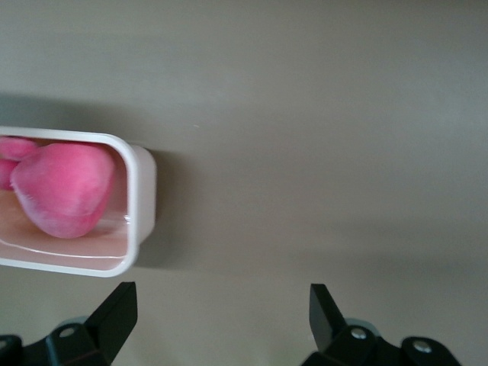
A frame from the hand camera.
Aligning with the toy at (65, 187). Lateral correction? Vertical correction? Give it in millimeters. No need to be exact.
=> left 281 millimeters, up 18 millimeters
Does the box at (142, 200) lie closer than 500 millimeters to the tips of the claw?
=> yes
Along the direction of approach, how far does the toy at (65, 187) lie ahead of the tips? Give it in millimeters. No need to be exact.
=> 323 millimeters
